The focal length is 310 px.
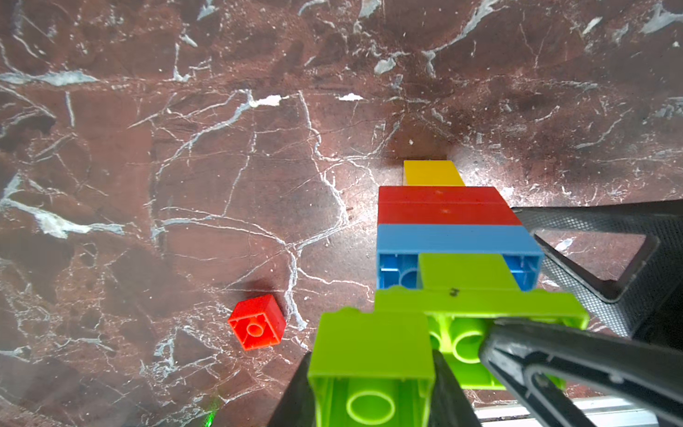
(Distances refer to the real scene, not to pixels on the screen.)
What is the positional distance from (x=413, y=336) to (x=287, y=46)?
6.56 inches

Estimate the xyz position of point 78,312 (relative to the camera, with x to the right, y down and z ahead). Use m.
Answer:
(-0.230, 0.080, 0.309)

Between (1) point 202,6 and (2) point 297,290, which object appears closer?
(1) point 202,6

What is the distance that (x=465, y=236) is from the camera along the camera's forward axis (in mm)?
124

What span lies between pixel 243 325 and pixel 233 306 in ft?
0.079

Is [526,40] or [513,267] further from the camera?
[526,40]

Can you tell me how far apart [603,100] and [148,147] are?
29.8 centimetres

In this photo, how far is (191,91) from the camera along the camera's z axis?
204 millimetres

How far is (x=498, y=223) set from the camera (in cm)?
13.0

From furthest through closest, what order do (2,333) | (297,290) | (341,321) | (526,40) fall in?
1. (2,333)
2. (297,290)
3. (526,40)
4. (341,321)

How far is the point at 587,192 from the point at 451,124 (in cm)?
10.8

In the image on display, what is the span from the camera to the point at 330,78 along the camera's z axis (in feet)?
0.619

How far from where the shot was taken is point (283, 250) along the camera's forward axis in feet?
0.826

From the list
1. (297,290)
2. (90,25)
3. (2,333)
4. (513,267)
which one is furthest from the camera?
(2,333)

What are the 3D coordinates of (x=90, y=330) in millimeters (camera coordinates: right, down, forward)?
(-226, 98, 318)

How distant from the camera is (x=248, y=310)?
25.9 cm

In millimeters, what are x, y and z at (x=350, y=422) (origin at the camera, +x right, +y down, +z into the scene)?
(3, 55, 93)

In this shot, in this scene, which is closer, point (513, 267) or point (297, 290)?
point (513, 267)

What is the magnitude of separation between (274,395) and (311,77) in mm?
290

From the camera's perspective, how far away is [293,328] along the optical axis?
0.948ft

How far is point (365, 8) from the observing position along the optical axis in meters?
0.168

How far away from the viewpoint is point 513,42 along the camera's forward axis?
16.5cm

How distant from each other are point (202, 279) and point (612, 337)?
27.0 centimetres
